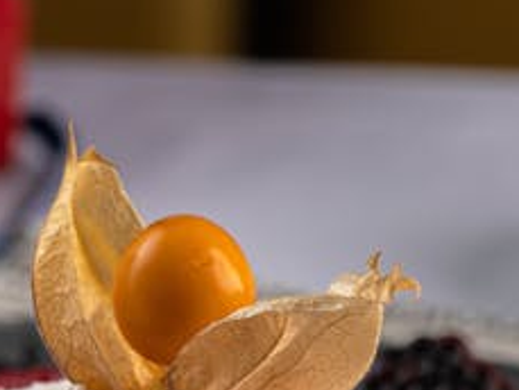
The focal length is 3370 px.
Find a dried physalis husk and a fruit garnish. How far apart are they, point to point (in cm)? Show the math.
Dried physalis husk: at (89, 282), depth ≈ 40.5 cm
Fruit garnish: at (186, 320), depth ≈ 39.8 cm
Difference in the image plane ≈ 1.3 cm
Depth difference = 40.5 - 39.8 = 0.7 cm
Total distance = √(difference in the image plane² + depth difference²) = √(1.3² + 0.7²) = 1.5 cm
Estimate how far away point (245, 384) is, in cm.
39.7
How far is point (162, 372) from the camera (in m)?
0.406
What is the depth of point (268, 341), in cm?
39.2
